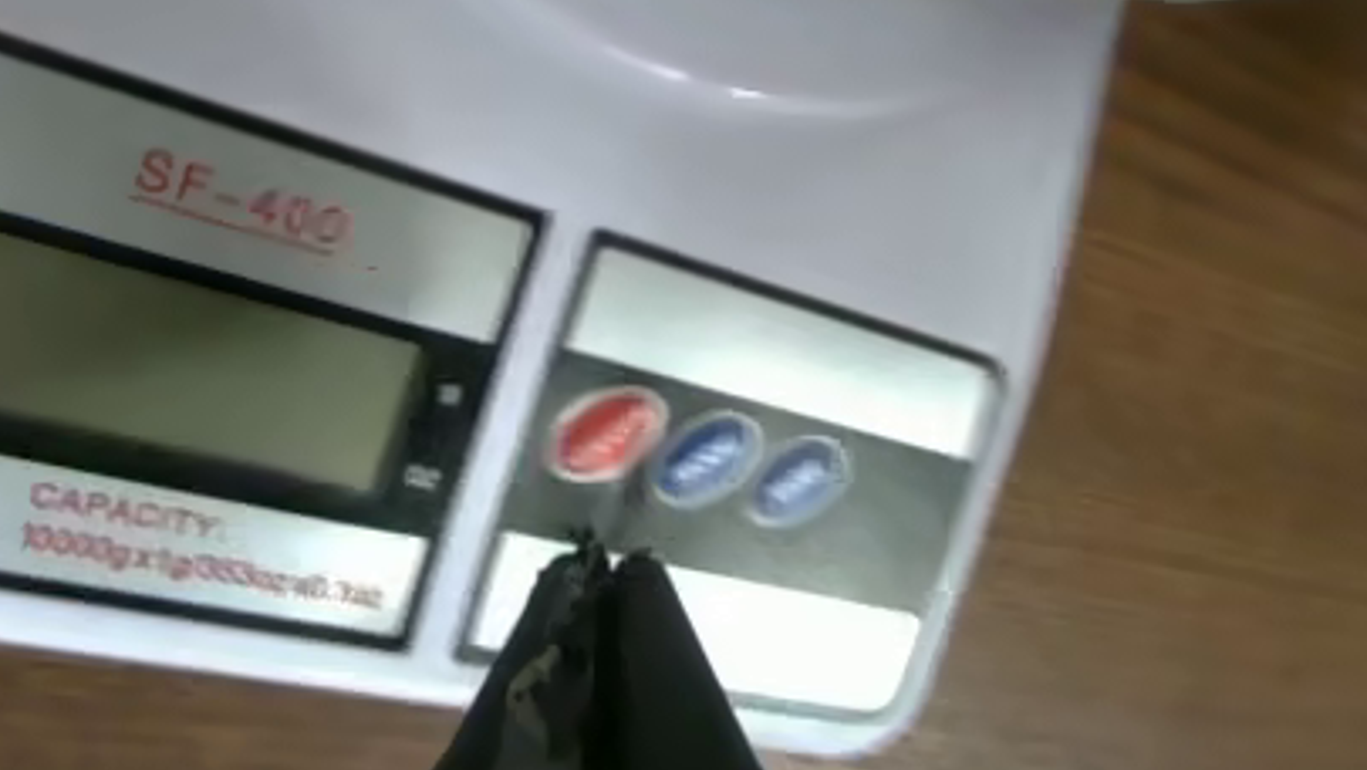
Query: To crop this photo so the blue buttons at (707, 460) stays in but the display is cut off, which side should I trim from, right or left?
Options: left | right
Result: left
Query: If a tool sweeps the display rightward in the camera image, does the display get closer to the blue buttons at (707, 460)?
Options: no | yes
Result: yes
